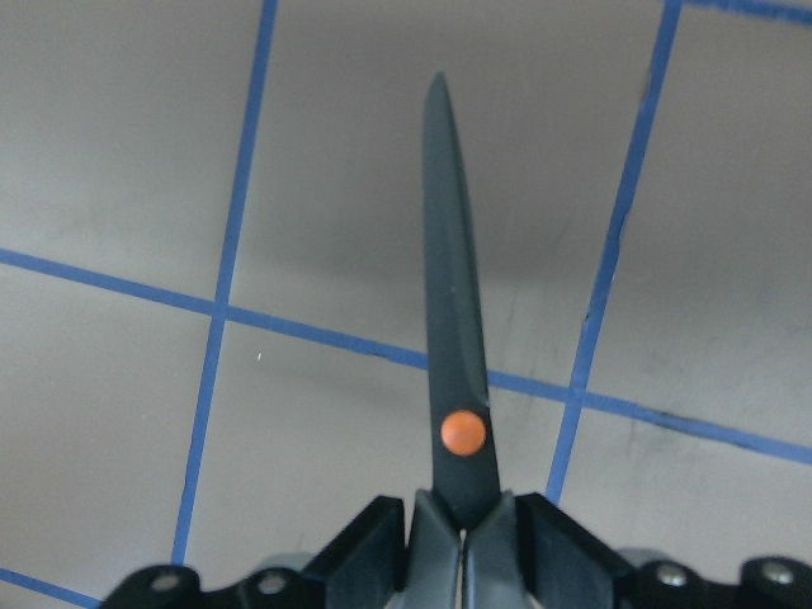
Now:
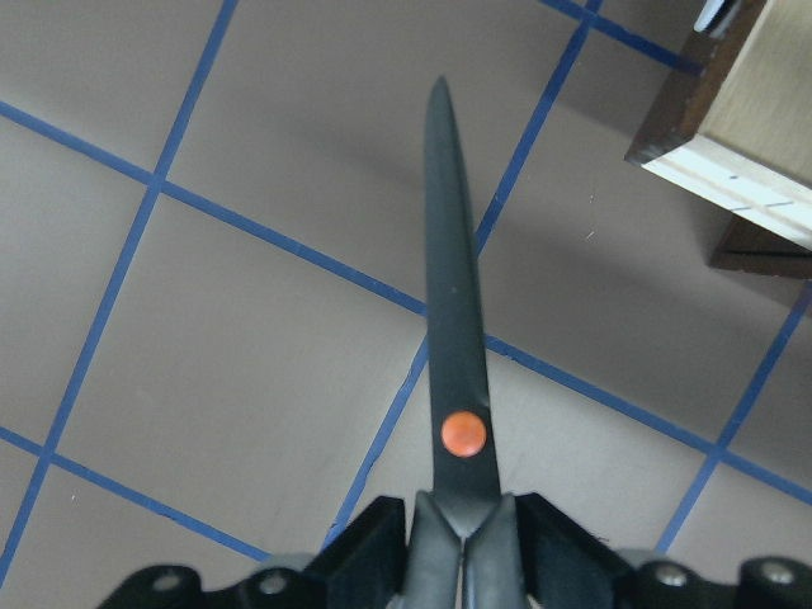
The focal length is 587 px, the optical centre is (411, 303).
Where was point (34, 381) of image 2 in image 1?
[189, 222]
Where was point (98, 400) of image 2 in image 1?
[266, 226]
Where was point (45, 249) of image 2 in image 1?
[172, 57]
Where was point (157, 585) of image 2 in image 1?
on the gripper
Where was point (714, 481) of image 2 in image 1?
out of view
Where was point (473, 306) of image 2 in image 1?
moved
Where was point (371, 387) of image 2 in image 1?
[601, 119]
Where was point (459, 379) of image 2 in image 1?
moved
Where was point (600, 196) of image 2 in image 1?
out of view
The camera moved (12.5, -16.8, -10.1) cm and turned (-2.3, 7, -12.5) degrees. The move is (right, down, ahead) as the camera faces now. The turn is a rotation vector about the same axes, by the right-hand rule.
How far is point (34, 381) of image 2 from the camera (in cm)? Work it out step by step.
In image 1: (189, 222)
Lens distortion: small
With the camera's turn undone = (189, 222) rotated by (2.3, -7, 12.5) degrees = (128, 136)
Disparity in y = 136 − 381 = -245 px
Pixels from centre = 136 − 303 = -167 px
Depth = (focal length × move down − pixels from centre × move ahead) / disparity = (587 × (-16.8) − (-167) × (-10.1)) / (-245) = (-9861.6 − 1686.7) / (-245) = -11548.3 / (-245) = 47.1 cm
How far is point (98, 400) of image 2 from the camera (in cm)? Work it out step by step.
In image 1: (266, 226)
Lens distortion: small
With the camera's turn undone = (266, 226) rotated by (2.3, -7, 12.5) degrees = (210, 160)
Disparity in y = 160 − 400 = -240 px
Pixels from centre = 160 − 303 = -143 px
Depth = (focal length × move down − pixels from centre × move ahead) / disparity = (587 × (-16.8) − (-143) × (-10.1)) / (-240) = (-9861.6 − 1444.3) / (-240) = -11305.9 / (-240) = 47.1 cm
